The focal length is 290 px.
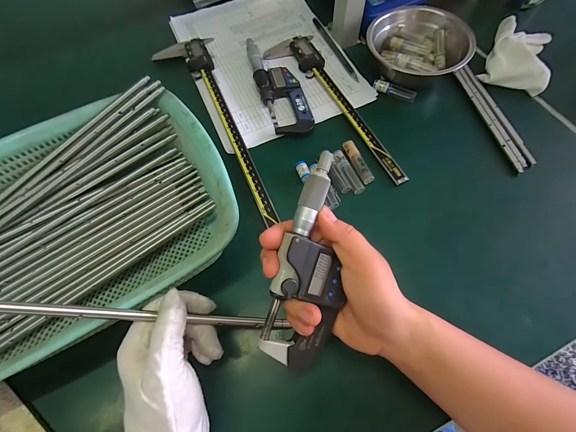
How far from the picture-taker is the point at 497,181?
1.115ft

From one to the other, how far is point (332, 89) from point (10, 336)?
0.438 metres

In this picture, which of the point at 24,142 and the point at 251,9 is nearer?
the point at 24,142

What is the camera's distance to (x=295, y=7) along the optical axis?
458 millimetres

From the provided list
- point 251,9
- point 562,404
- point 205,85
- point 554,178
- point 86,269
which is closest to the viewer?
point 562,404

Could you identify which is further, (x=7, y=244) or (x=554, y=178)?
(x=554, y=178)

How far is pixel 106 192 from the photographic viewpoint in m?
0.311

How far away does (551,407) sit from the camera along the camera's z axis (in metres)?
0.196

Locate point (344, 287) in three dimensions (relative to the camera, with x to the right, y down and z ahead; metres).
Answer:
(0.040, 0.050, 0.203)

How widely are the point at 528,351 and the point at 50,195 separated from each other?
49.8 cm

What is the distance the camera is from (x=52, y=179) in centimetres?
30.3

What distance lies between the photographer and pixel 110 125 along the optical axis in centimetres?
29.6

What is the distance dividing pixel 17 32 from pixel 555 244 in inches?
37.75

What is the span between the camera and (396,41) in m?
0.392

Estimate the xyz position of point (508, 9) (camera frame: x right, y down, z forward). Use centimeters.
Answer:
(34.5, -32.3, 44.9)

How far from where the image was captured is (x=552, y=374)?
0.735 metres

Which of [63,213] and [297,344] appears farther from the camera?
[63,213]

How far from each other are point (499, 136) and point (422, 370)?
29.1 centimetres

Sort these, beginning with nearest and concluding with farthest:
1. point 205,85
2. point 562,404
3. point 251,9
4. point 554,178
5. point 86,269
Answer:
point 562,404 < point 86,269 < point 554,178 < point 205,85 < point 251,9

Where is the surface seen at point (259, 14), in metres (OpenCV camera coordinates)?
(-0.045, -0.324, 0.460)

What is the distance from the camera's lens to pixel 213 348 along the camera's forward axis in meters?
0.224

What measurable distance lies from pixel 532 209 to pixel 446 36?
24.1cm

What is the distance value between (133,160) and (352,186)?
24.6 cm
